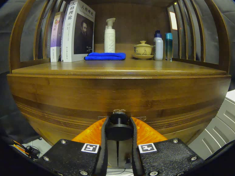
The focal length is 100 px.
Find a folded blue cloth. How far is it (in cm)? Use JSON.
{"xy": [105, 56], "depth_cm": 33.3}
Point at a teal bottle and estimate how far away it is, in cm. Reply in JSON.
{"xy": [169, 45], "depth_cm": 37.2}
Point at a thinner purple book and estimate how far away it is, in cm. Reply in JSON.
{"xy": [55, 36], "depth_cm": 28.5}
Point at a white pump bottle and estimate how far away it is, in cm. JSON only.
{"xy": [109, 36], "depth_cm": 35.4}
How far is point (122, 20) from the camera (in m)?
0.430
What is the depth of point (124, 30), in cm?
44.6
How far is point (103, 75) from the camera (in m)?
0.135
